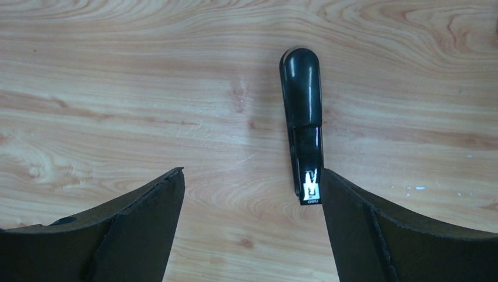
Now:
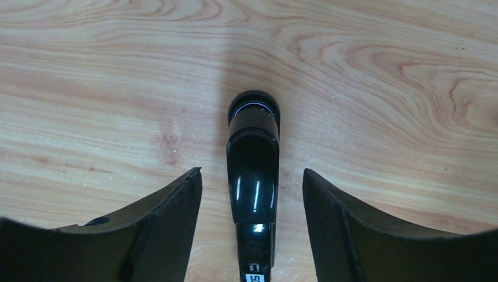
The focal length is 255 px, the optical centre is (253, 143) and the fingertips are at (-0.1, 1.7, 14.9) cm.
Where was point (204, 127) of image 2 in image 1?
[262, 80]
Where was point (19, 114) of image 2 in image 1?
[137, 87]
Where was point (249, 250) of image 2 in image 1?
[303, 149]
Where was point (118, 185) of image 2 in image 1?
[201, 134]
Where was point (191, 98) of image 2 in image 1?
[252, 59]
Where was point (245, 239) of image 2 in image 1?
[299, 140]
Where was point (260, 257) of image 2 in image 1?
[313, 154]
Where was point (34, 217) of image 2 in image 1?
[141, 167]
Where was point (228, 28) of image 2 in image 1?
[274, 7]
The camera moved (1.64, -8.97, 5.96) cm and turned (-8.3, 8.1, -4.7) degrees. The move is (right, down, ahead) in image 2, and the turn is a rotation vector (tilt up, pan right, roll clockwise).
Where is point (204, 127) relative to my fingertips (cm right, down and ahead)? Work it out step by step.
In image 1: (262, 80)
Lens distortion: small
Corrected for the turn = (262, 80) rotated by (8.3, -8.1, 4.7) degrees = (232, 38)
Parallax in y = 38 - 127 = -89 px
Pixels from centre = 38 - 143 = -105 px
Depth = (focal length * move down - pixels from centre * move ahead) / parallax = (255 * (-8.97) - (-105) * 5.96) / (-89) = (-2287.35 - (-625.8)) / (-89) = -1661.55 / (-89) = 18.7 cm
Right of the camera = (x - centre x) * depth / focal length = (204 - 253) * 18.7 / 255 = -3.6 cm
Down from the camera = (y - centre y) * depth / focal length = (127 - 143) * 18.7 / 255 = -1.2 cm
From the fingertips = (right, down, depth) - fingertips = (-3.6, -1.2, 18.7) - (-0.1, 1.7, 14.9) = (-3.5, -2.9, 3.8) cm
Between the fingers? no
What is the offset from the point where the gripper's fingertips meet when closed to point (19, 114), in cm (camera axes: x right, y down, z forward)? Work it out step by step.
In image 1: (137, 87)
Lens distortion: small
Corrected for the turn = (137, 87) rotated by (8.3, -8.1, 4.7) degrees = (90, 28)
Parallax in y = 28 - 114 = -86 px
Pixels from centre = 28 - 143 = -115 px
Depth = (focal length * move down - pixels from centre * move ahead) / parallax = (255 * (-8.97) - (-115) * 5.96) / (-86) = (-2287.35 - (-685.4)) / (-86) = -1601.95 / (-86) = 18.6 cm
Right of the camera: about -17.4 cm
Down from the camera: about -2.1 cm
From the fingertips = (right, down, depth) - fingertips = (-17.4, -2.1, 18.6) - (-0.1, 1.7, 14.9) = (-17.3, -3.8, 3.7) cm
Between the fingers? no
